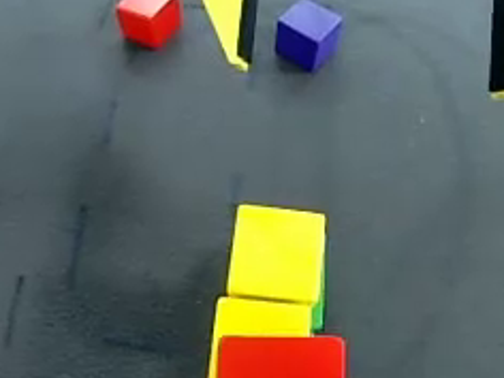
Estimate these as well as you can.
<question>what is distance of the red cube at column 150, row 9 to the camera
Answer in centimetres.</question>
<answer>Roughly 25.3 centimetres from the viewpoint.</answer>
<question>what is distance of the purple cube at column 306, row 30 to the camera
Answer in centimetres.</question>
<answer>Roughly 25.4 centimetres from the viewpoint.</answer>
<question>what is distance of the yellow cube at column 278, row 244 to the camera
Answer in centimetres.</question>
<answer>Roughly 15.0 centimetres from the viewpoint.</answer>
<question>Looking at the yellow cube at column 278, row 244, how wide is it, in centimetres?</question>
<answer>Maybe 3.0 centimetres.</answer>
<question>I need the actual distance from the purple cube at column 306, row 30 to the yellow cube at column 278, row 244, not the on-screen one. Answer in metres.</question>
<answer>That's roughly 0.163 metres.</answer>
